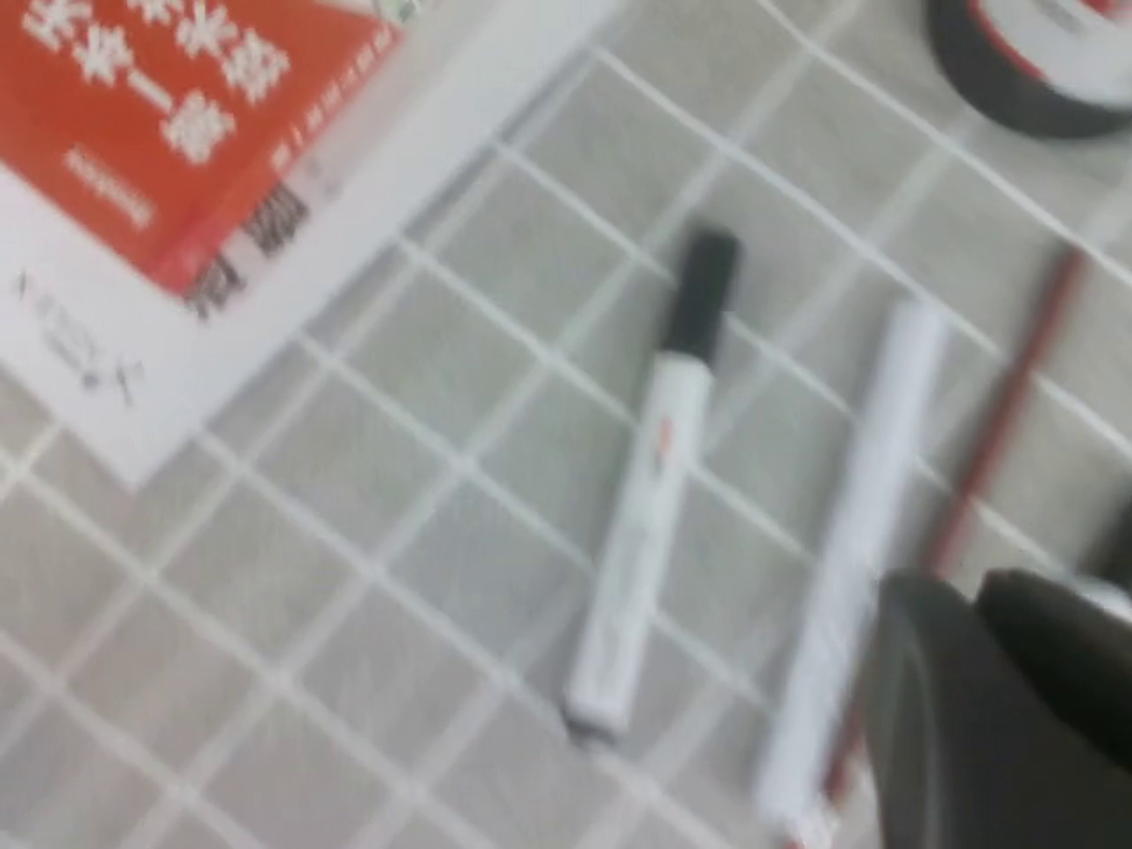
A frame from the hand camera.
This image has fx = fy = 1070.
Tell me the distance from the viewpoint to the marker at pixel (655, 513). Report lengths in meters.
I'd estimate 0.295 m.
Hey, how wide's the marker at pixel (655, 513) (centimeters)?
About 1.8 cm, judging by the image.
